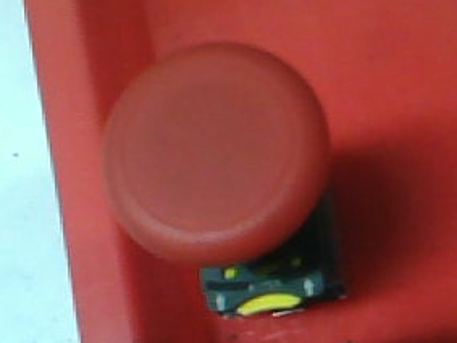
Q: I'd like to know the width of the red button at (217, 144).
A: Roughly 0.038 metres
